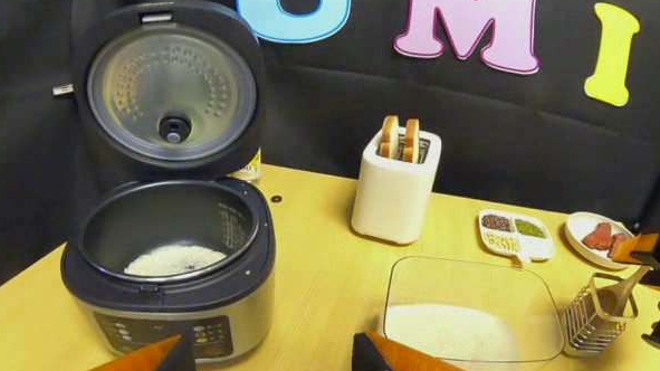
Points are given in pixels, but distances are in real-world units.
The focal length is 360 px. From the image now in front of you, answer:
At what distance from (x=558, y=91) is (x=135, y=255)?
0.954m

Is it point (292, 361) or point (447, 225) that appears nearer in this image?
point (292, 361)

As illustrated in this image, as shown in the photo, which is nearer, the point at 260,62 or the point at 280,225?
the point at 260,62

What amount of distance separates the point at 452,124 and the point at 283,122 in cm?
42.0

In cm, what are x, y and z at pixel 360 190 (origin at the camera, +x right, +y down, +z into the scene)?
(5.1, 1.0, 60.1)

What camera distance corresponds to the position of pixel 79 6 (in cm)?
72.3

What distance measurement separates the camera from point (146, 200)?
0.427 m

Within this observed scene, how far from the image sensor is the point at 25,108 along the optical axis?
67.4 cm

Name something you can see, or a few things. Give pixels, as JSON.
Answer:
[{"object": "rice cooker", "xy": [172, 273]}, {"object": "holder", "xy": [596, 314]}, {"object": "small bottle", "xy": [254, 167]}]

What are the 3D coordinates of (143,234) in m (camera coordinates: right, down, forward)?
(-0.252, 0.077, 0.435)

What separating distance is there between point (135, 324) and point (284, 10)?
0.799m

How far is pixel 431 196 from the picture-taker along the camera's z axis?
791 mm

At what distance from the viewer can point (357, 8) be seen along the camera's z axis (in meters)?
0.731

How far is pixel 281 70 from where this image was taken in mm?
824

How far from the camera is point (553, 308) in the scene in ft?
1.370

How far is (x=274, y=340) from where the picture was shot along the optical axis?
40.3 cm

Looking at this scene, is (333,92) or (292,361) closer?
(292,361)

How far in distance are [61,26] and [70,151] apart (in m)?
0.437
